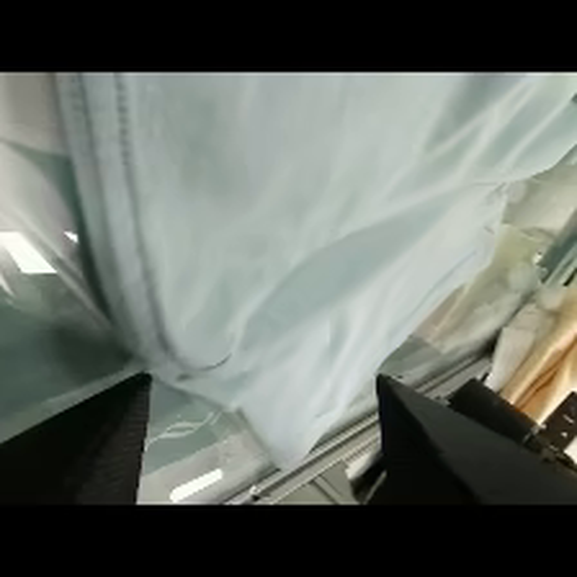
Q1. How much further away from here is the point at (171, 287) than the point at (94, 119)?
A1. about 1.8 inches

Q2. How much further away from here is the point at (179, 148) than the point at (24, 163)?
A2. about 0.8 inches

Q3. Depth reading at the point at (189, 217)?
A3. about 5.6 inches

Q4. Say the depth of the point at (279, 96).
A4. about 5.3 inches

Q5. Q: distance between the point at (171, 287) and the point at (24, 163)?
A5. about 2.2 inches

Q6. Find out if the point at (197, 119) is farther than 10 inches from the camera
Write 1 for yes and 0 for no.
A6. 0

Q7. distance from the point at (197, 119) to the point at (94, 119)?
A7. about 0.9 inches

